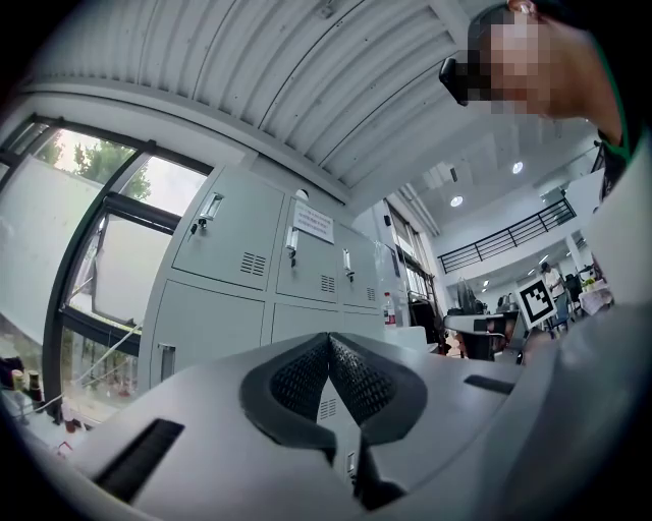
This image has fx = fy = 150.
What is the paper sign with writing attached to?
The paper sign is on the front of a locker.

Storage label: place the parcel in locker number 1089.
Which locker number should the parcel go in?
Locker 1089

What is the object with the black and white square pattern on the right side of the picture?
A printed square marker

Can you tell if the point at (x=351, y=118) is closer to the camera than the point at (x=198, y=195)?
no

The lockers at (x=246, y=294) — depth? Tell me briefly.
I'd estimate 38.9 cm.

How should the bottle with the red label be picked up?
Grip it gently around the middle, keeping it upright

